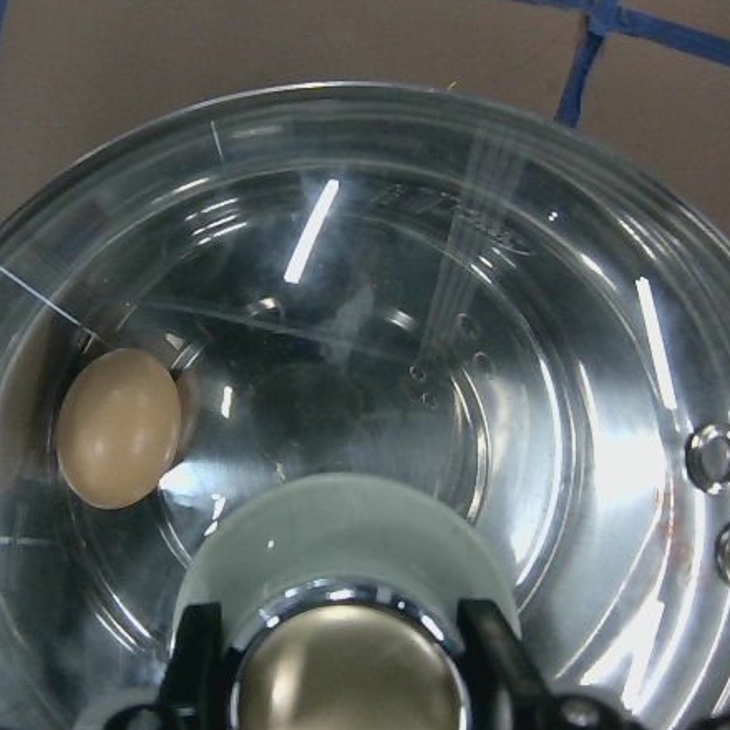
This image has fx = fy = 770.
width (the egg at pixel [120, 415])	4 centimeters
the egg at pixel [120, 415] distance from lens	26 centimeters
